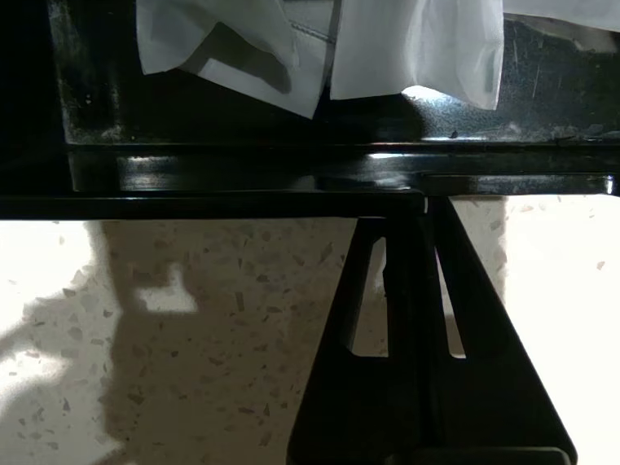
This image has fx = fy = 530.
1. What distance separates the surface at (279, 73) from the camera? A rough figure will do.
13 cm
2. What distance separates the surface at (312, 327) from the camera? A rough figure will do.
16 cm
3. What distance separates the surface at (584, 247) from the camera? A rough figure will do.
16 cm
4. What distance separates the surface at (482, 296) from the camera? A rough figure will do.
9 cm
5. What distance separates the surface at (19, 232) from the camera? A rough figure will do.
16 cm
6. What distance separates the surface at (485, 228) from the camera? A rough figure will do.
16 cm
